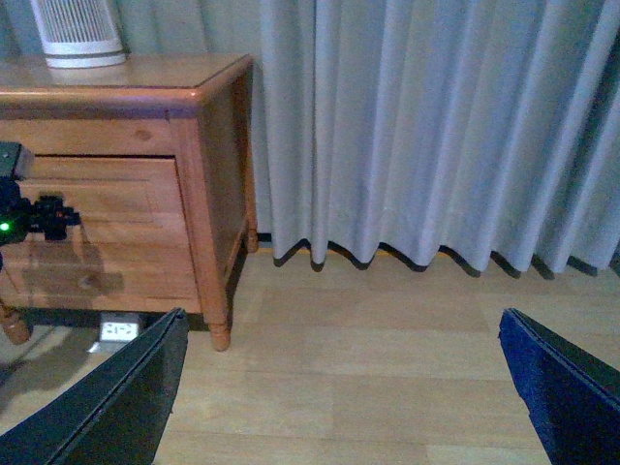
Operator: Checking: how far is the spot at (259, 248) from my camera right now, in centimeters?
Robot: Approximately 111.5 centimeters.
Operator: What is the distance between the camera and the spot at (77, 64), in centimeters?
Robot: Approximately 65.5 centimeters.
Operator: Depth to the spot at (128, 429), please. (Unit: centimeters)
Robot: Approximately 7.4 centimeters.
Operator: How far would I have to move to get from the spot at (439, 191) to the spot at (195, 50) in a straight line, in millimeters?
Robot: Approximately 599 millimeters.
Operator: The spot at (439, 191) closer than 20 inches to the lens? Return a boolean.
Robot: False
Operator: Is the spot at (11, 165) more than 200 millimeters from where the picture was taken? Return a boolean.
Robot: True
